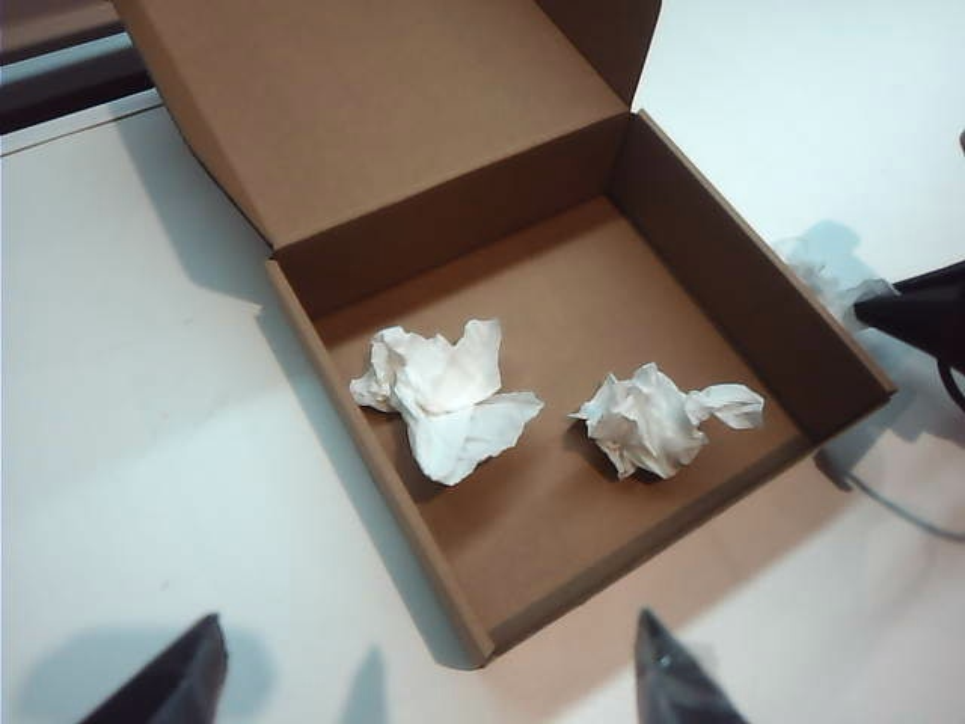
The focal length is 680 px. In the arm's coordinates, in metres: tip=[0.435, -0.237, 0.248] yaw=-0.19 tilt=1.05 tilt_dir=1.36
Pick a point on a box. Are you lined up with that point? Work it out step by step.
Box: at (441, 162)
Going straight down, the gripper lands: below the image
Gap right in the image: about -0.013 m
Gap up in the image: about 0.233 m
Image right, in the arm's axes = (cos(yaw), sin(yaw)) = (cos(-0.19), sin(-0.19)) = (0.982, -0.189)
Image up, in the arm's axes = (-sin(yaw), cos(yaw)) = (0.189, 0.982)
Move = gap right * image right + gap up * image up = -0.013 * (0.982, -0.189) + 0.233 * (0.189, 0.982) = (0.031, 0.231) m
Goal = tip + move = (0.435, -0.237) + (0.031, 0.231) = (0.466, -0.006) m
Length of the move = sqrt(0.031^2 + 0.231^2) = 0.233 m
Lined up (within 0.02 m)? 0.233 >= 0.02, so no
